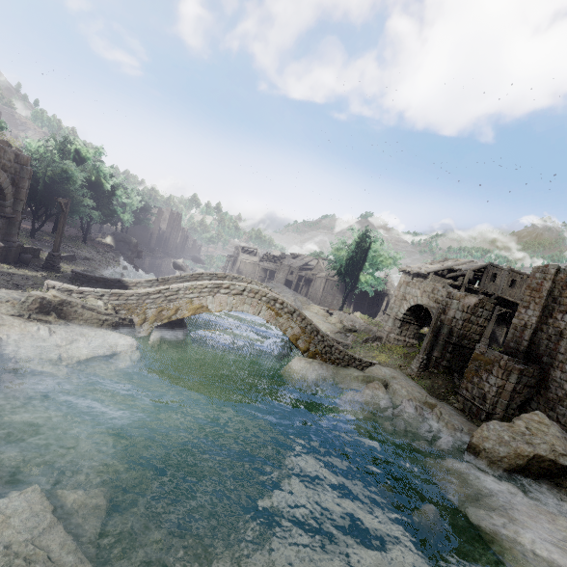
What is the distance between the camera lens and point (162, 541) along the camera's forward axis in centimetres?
712

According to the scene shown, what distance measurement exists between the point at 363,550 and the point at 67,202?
23.3 m

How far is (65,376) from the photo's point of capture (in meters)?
11.6

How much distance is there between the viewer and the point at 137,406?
11707 millimetres

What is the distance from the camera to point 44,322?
13447mm

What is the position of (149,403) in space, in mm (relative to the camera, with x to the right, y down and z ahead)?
(-5307, 4816, 12278)

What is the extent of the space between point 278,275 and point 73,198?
136 ft

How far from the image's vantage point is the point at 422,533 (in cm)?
896

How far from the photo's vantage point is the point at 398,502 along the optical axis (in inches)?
398

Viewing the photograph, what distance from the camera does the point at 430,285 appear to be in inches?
979

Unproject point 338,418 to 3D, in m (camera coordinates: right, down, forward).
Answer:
(2.80, 6.78, 15.23)

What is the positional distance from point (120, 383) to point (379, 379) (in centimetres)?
1427

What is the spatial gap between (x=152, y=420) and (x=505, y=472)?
13962mm

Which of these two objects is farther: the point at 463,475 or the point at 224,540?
the point at 463,475

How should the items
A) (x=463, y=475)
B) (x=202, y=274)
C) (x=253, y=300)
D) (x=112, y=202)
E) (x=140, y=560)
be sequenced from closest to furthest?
(x=140, y=560)
(x=463, y=475)
(x=253, y=300)
(x=202, y=274)
(x=112, y=202)

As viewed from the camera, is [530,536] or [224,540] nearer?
[224,540]

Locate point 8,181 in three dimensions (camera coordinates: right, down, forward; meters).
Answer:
(-14.63, -5.37, 16.87)

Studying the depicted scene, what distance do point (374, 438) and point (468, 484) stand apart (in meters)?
3.92

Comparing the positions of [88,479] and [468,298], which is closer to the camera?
[88,479]

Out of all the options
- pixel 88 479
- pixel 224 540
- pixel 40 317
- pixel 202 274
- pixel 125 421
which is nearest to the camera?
pixel 224 540

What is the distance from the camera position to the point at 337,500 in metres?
9.78

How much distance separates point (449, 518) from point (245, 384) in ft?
34.0

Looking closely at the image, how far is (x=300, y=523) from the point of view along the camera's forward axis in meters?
8.64
